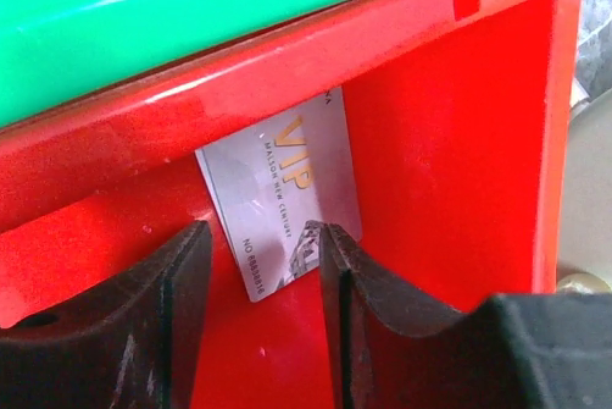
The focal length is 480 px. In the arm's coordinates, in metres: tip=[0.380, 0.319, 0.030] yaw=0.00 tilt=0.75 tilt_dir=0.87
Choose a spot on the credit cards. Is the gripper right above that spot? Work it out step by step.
Credit cards: at (281, 200)
Where the gripper would land: (250, 208)
Gap right in the image ≈ 0.011 m
Gap up in the image ≈ 0.000 m
Image right, in the arm's axes = (cos(yaw), sin(yaw)) = (cos(0.00), sin(0.00)) = (1.000, 0.000)
Image up, in the arm's axes = (-sin(yaw), cos(yaw)) = (0.000, 1.000)
Move = gap right · image right + gap up · image up = 0.011 · (1.000, 0.000) + 0.000 · (0.000, 1.000) = (0.011, 0.000) m
Goal = tip + move = (0.380, 0.319) + (0.011, 0.000) = (0.391, 0.319) m
Distance to move = √(0.011² + 0.000²) = 0.011 m
Lined up (within 0.02 m)? 0.011 < 0.02, so yes
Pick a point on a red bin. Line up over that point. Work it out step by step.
Red bin: at (457, 127)
Where the gripper would land: (250, 208)
Gap right in the image ≈ 0.035 m
Gap up in the image ≈ 0.035 m
Image right, in the arm's axes = (cos(yaw), sin(yaw)) = (cos(0.00), sin(0.00)) = (1.000, 0.000)
Image up, in the arm's axes = (-sin(yaw), cos(yaw)) = (0.000, 1.000)
Move = gap right · image right + gap up · image up = 0.035 · (1.000, 0.000) + 0.035 · (0.000, 1.000) = (0.035, 0.035) m
Goal = tip + move = (0.380, 0.319) + (0.035, 0.035) = (0.415, 0.354) m
Distance to move = √(0.035² + 0.035²) = 0.049 m
Lined up before moving (within 0.02 m)? 0.049 ≥ 0.02, so no
